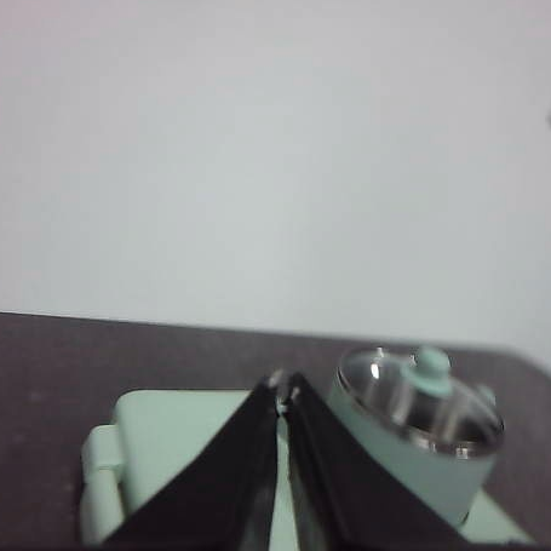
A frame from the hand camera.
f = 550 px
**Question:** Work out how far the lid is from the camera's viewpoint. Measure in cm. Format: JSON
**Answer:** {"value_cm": 50.2}

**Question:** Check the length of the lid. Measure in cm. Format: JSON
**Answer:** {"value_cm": 15.4}

